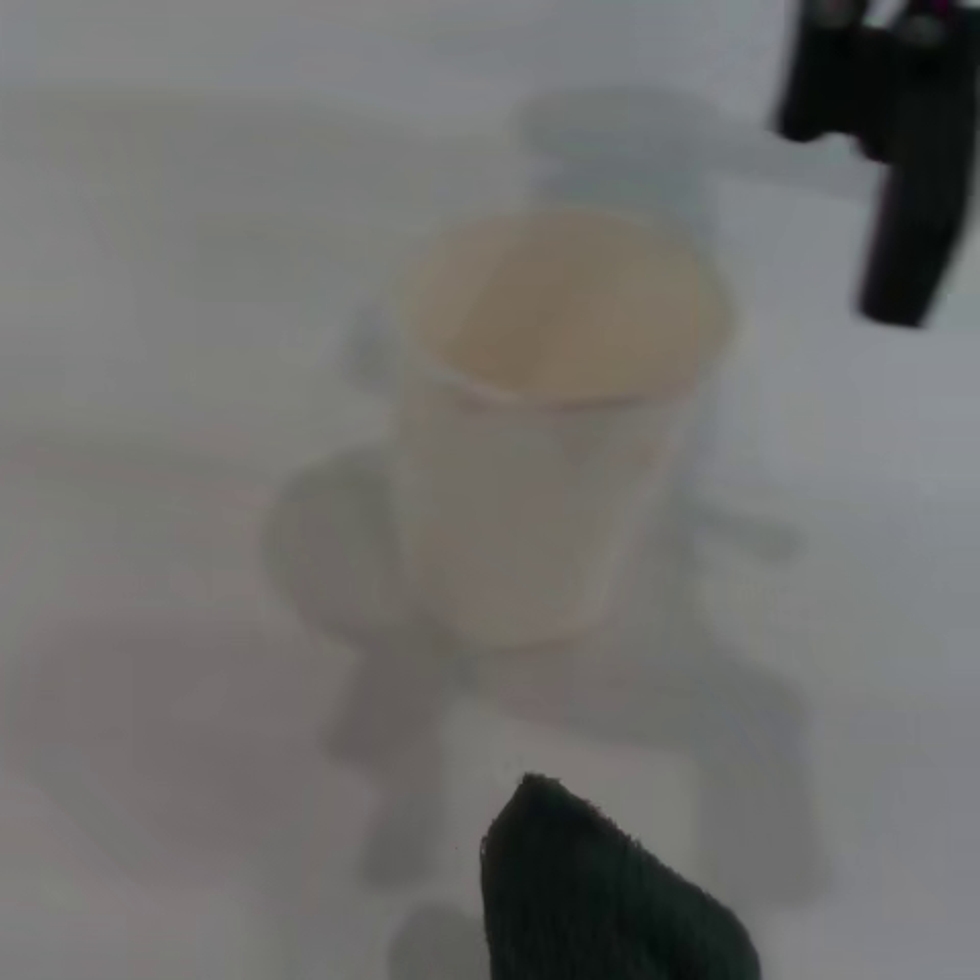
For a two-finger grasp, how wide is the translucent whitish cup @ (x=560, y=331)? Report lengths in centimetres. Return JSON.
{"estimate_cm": 6.0}
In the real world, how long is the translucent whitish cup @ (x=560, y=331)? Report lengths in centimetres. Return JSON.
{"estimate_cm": 9.9}
